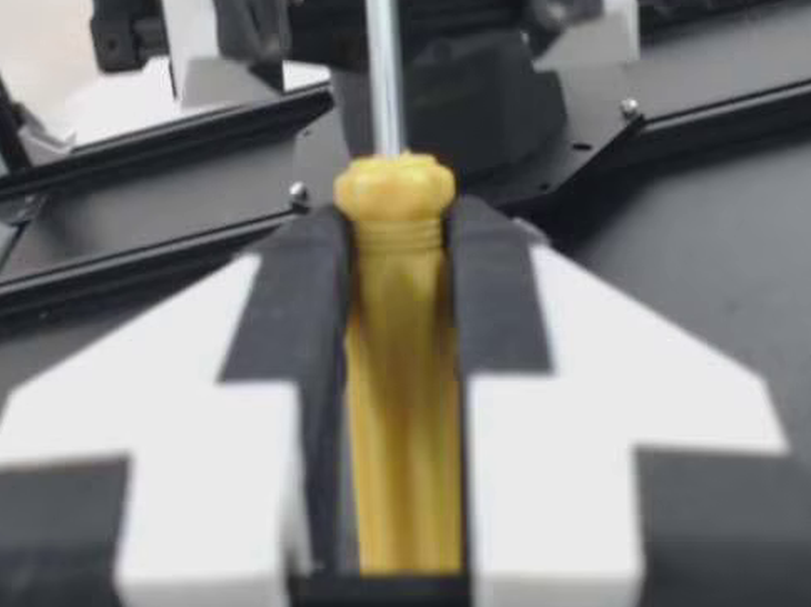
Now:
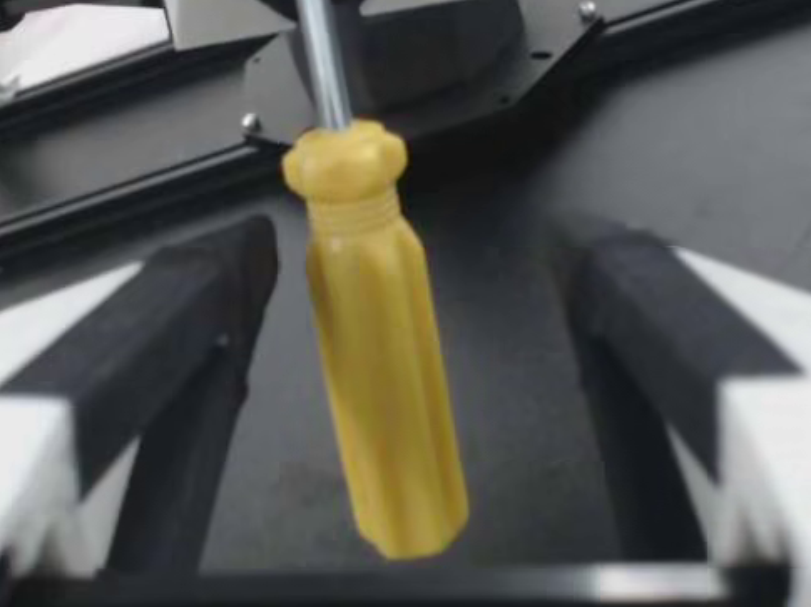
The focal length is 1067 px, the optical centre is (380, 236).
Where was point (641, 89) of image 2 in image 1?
[677, 186]
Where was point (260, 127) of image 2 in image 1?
[306, 196]
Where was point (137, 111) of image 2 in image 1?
[188, 174]
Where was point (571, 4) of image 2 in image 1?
[613, 100]
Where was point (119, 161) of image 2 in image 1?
[168, 220]
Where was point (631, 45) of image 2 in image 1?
[669, 144]
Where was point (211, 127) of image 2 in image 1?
[258, 194]
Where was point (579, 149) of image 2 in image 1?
[614, 238]
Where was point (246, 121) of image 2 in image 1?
[294, 189]
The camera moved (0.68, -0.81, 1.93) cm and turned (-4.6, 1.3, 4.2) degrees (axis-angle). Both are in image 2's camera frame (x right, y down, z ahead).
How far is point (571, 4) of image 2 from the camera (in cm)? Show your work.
In image 1: (613, 100)
Lens distortion: small
With the camera's turn undone = (613, 100) rotated by (4.6, -1.3, -4.2) degrees = (577, -3)
Disparity in y = -3 - 4 = -7 px, too small to triangulate
Depth by eye ≈ 58.1 cm
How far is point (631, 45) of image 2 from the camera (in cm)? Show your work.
In image 1: (669, 144)
Lens distortion: small
With the camera's turn undone = (669, 144) rotated by (4.6, -1.3, -4.2) degrees = (636, 38)
Disparity in y = 38 - 45 = -7 px, too small to triangulate
Depth by eye ≈ 57.0 cm
